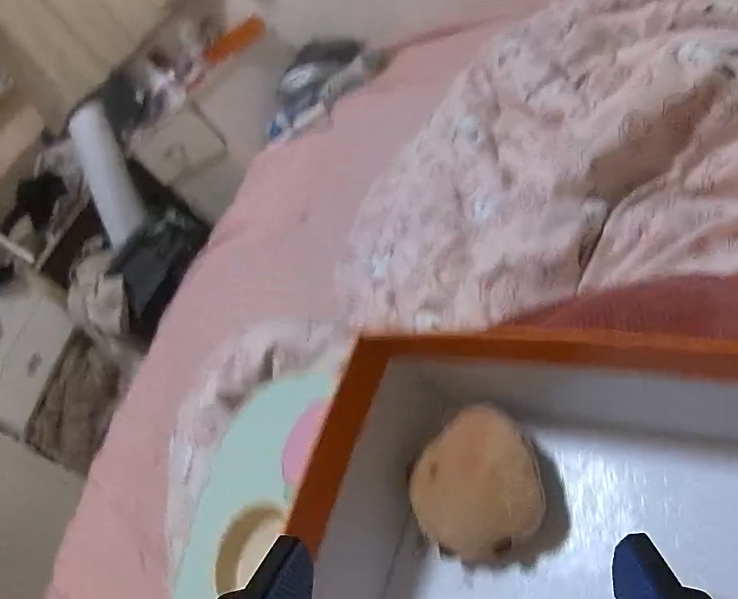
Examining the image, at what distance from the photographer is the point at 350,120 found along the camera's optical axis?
114.7 centimetres

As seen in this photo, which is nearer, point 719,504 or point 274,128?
point 719,504

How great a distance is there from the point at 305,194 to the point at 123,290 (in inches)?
35.20

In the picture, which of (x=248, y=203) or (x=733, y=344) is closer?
(x=733, y=344)

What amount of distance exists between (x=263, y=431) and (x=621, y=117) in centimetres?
37.8

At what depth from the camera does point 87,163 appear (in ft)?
4.771

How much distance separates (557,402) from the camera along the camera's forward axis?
0.560ft

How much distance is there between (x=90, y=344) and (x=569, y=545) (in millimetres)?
2030

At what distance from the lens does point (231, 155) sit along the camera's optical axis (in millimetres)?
1352

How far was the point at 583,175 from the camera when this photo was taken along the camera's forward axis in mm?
387

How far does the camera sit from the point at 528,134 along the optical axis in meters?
0.644

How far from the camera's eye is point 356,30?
52.52 inches

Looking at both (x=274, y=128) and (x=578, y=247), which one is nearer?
(x=578, y=247)

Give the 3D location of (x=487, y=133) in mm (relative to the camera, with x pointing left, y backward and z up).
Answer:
(-163, -693, 252)

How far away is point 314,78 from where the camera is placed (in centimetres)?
132.8

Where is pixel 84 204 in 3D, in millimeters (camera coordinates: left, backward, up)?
(1179, -1793, 448)

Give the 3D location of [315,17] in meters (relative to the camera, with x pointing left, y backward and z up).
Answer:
(0.197, -1.331, 0.864)

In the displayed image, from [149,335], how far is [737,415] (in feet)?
5.799

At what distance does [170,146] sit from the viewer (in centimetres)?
139.0

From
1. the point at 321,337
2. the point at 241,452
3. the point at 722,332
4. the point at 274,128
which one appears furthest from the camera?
the point at 274,128

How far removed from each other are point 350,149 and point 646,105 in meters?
0.742

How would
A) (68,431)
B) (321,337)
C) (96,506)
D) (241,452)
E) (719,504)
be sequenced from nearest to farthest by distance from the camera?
(719,504) → (241,452) → (321,337) → (96,506) → (68,431)

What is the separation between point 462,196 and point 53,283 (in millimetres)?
1714
